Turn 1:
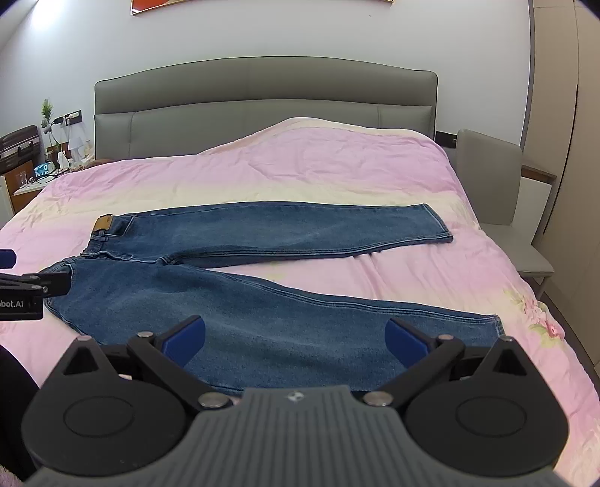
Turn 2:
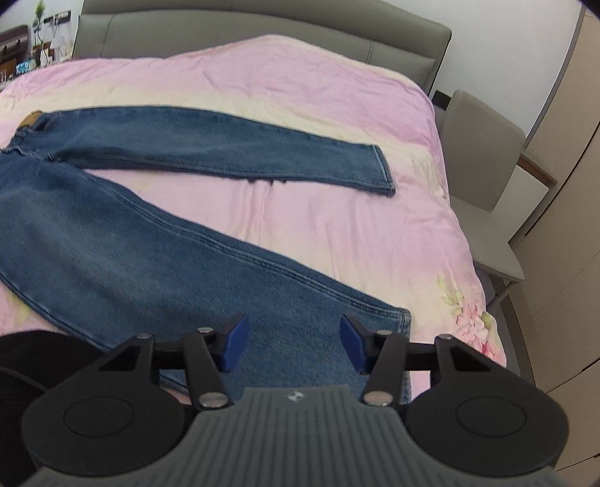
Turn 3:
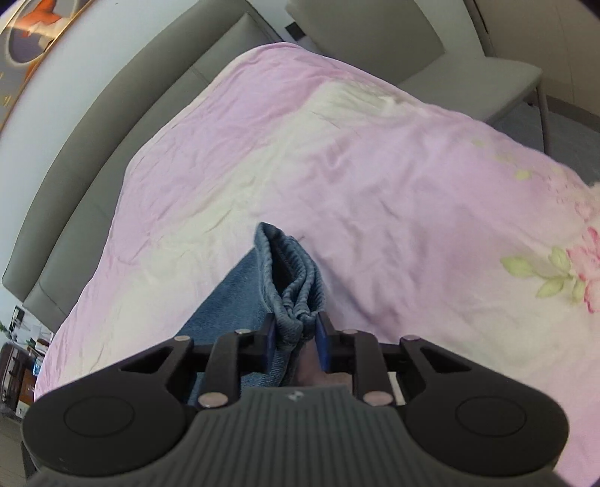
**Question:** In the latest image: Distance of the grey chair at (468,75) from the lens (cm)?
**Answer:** ~56.9 cm

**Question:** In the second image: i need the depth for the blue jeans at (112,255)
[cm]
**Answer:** ~28.0 cm

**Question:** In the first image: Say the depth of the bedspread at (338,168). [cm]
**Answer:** ~93.3 cm

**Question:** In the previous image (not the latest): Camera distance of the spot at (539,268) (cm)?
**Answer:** ~110.2 cm

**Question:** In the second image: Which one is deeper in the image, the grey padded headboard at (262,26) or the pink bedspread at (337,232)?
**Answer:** the grey padded headboard

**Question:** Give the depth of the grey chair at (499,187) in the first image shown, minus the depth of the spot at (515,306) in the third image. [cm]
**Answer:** 92.9 cm

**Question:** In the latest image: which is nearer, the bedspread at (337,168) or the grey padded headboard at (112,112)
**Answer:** the bedspread

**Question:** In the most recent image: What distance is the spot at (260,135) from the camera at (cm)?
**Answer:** ~52.9 cm

